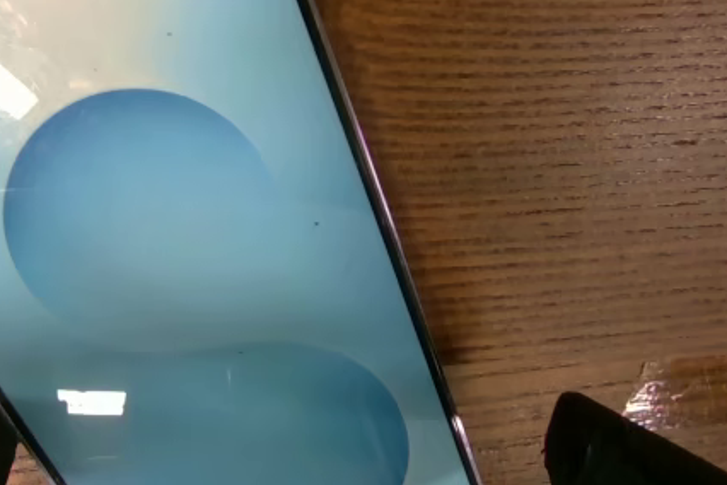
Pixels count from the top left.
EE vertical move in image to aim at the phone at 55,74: up
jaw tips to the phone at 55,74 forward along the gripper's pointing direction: 0.014 m
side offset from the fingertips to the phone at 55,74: left 0.034 m
